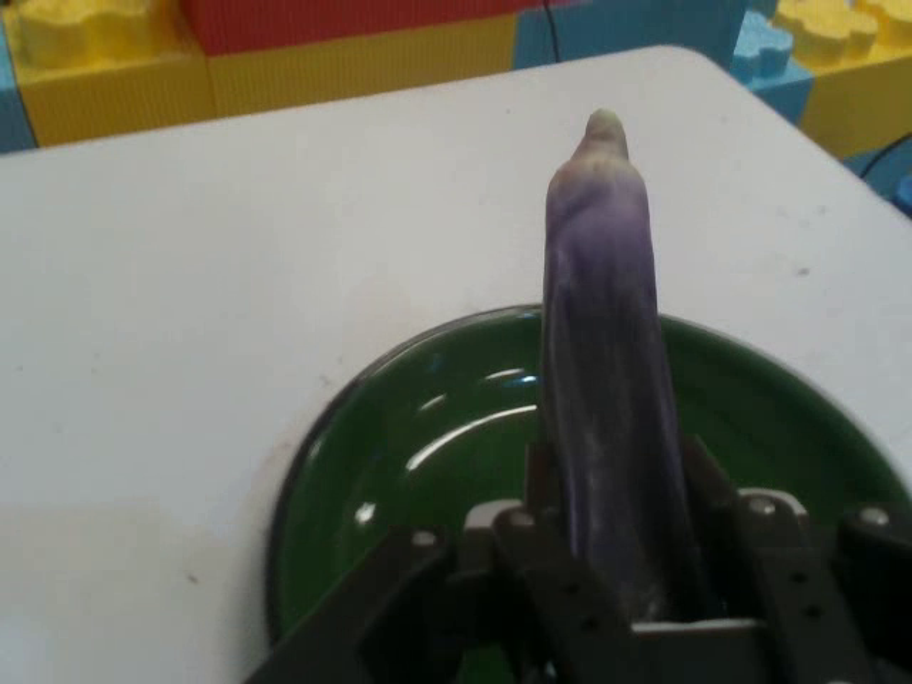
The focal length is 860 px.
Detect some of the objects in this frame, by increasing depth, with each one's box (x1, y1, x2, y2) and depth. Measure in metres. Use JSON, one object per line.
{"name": "green plate", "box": [266, 306, 906, 641], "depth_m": 0.341}
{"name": "yellow toy block", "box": [3, 0, 215, 147], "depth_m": 0.714}
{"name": "blue toy block", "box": [0, 21, 36, 152], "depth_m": 0.718}
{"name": "yellow toy block", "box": [208, 16, 516, 115], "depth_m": 0.765}
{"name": "blue toy block", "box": [730, 10, 814, 124], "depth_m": 1.090}
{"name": "yellow toy block", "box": [774, 0, 912, 157], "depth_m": 1.171}

